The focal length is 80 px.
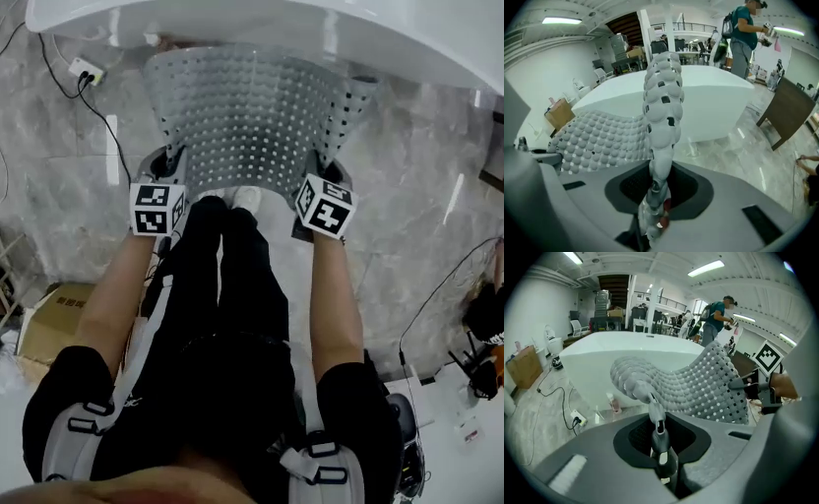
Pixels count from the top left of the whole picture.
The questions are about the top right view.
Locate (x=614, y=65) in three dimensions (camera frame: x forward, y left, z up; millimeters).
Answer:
(2031, 1589, 2032)

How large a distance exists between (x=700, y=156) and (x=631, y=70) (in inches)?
127.51

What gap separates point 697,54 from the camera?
1.83m

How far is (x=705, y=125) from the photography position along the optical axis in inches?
22.94

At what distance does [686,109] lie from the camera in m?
0.46

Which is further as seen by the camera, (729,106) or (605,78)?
(605,78)

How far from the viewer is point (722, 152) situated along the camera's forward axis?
642 millimetres

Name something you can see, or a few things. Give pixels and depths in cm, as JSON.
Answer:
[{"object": "tub wall", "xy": [718, 102], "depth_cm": 40.7}]

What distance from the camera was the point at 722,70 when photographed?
60.3cm

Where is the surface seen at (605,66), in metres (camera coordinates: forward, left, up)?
(3.005, 2.979, 3.132)

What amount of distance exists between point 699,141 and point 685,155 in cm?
20.2

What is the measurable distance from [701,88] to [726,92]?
16.0cm

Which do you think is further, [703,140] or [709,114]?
[703,140]

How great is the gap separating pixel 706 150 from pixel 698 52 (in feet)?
9.20

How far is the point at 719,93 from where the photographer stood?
356 mm

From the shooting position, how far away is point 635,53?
2.00m

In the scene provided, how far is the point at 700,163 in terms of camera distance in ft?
2.12

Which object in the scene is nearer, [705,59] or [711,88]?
[711,88]
